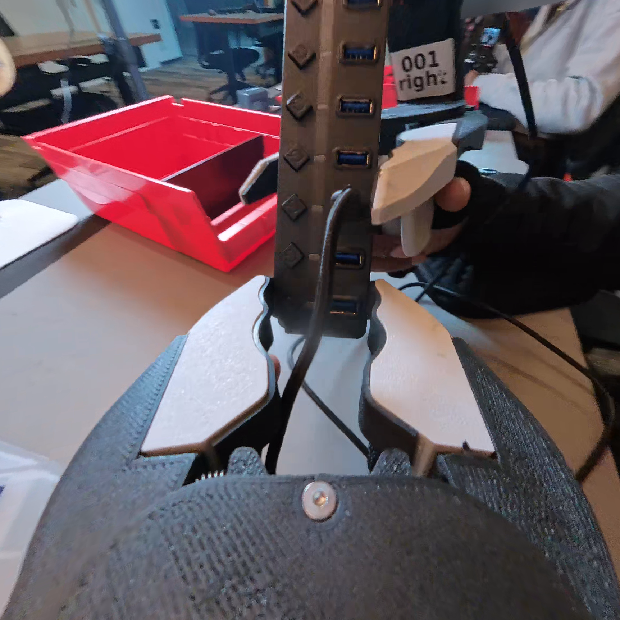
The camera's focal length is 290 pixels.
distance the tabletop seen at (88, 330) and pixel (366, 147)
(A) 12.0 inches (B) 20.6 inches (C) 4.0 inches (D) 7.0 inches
A

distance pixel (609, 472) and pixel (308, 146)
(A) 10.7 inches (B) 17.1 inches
A

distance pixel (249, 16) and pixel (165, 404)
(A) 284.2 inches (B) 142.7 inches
B

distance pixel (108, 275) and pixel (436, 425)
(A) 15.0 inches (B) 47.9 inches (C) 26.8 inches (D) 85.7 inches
A

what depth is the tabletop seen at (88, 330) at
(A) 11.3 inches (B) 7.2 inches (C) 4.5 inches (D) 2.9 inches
A

